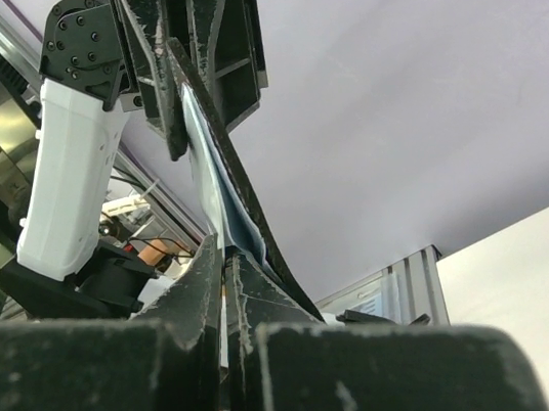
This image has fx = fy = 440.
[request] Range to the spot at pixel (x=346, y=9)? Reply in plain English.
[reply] Roughly 55.5 cm from the viewpoint.
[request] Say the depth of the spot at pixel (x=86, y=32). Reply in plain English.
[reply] Around 27.9 cm.
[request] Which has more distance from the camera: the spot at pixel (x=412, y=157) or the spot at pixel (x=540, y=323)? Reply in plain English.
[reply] Farther: the spot at pixel (x=412, y=157)
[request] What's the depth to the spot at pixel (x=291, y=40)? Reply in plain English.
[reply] 58.5 cm.
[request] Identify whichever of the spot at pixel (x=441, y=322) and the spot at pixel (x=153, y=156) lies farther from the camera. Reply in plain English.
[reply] The spot at pixel (x=153, y=156) is more distant.
